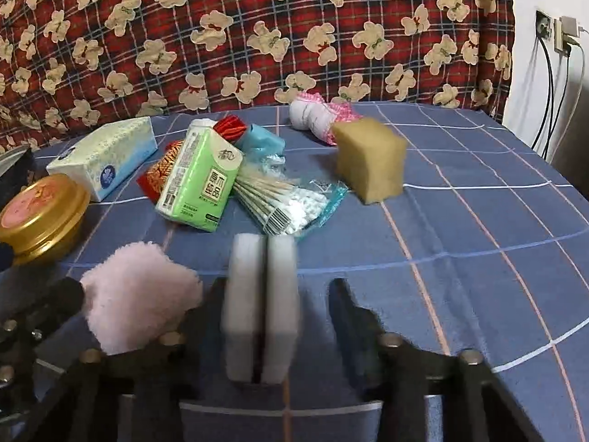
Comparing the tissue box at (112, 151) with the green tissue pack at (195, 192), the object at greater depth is the tissue box.
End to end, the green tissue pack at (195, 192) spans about 6.8 cm.
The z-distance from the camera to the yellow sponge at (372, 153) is 20.9 cm.
